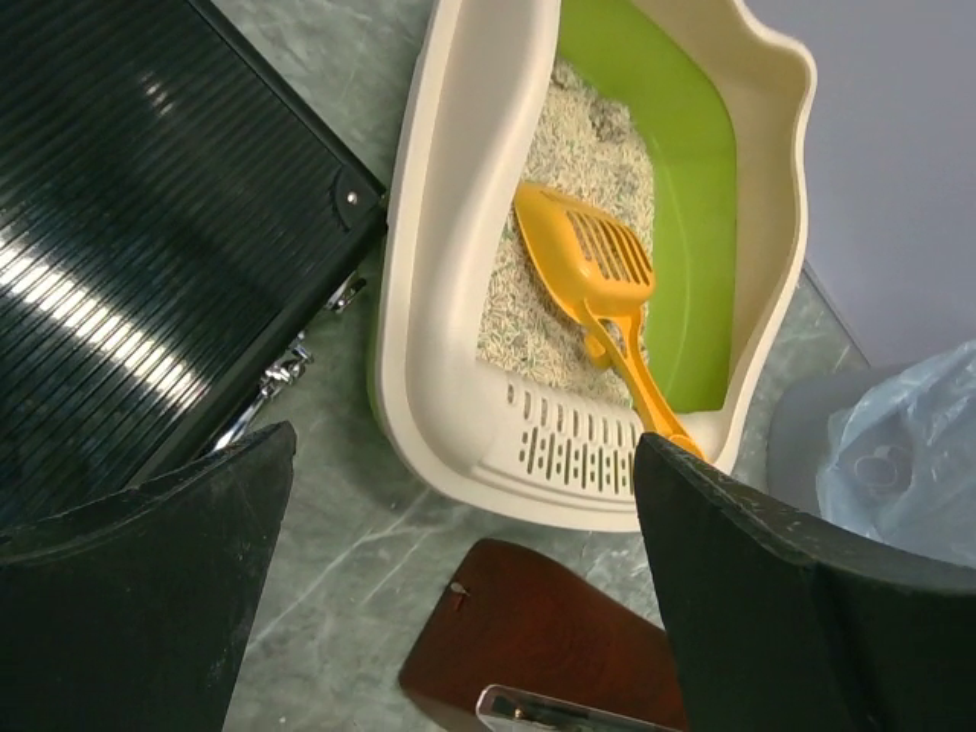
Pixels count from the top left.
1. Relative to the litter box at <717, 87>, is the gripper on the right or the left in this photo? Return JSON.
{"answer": "left"}
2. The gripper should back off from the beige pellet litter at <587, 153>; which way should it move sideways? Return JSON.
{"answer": "left"}
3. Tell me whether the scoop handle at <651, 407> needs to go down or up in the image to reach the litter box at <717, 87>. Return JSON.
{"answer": "up"}
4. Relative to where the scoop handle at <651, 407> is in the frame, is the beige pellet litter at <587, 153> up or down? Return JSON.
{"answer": "up"}
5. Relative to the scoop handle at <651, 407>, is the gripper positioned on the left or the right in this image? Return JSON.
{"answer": "left"}
